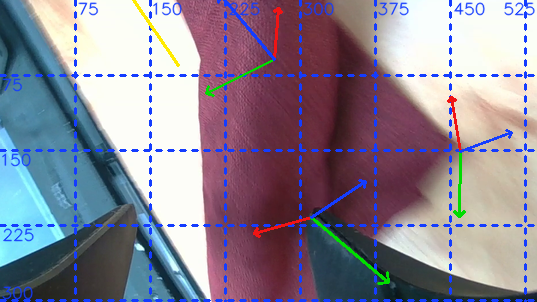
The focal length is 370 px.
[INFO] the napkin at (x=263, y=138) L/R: Right
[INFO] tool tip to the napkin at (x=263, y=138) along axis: 17 millimetres
